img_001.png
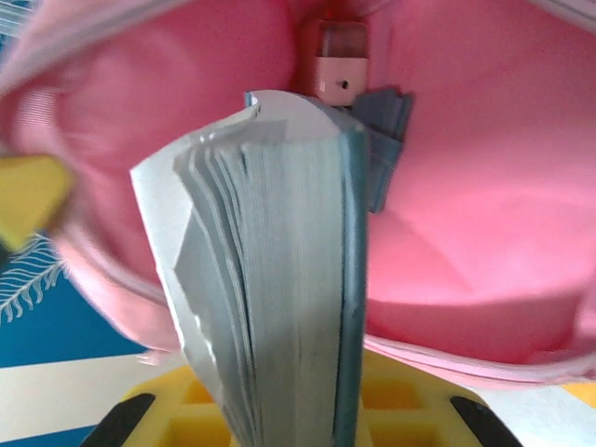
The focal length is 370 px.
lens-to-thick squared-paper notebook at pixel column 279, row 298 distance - 5 cm
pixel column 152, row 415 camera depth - 6 cm
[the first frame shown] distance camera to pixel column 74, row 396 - 66 cm
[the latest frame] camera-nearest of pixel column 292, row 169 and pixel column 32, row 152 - pixel column 292, row 169
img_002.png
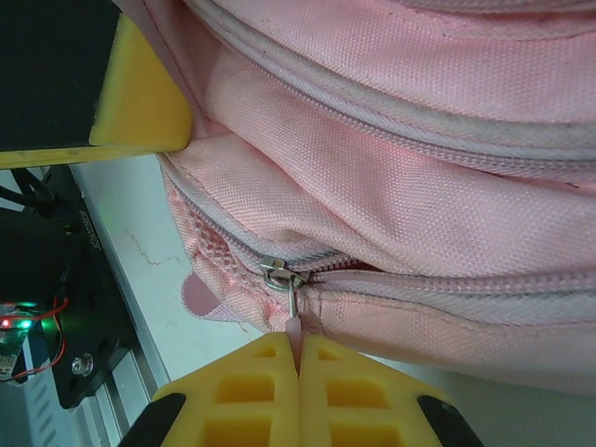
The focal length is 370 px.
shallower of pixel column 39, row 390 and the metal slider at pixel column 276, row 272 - the metal slider at pixel column 276, row 272
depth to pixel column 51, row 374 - 26 cm
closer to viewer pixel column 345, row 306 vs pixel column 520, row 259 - pixel column 520, row 259
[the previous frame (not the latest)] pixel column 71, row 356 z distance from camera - 67 cm
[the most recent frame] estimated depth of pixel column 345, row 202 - 8 cm
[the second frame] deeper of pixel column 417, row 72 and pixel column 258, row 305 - pixel column 258, row 305
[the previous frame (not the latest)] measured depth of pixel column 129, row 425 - 6 cm
